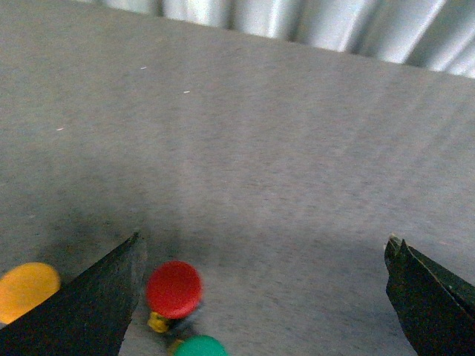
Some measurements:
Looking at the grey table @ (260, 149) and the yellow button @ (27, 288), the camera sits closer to the yellow button.
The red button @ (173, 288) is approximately 4 cm in width.
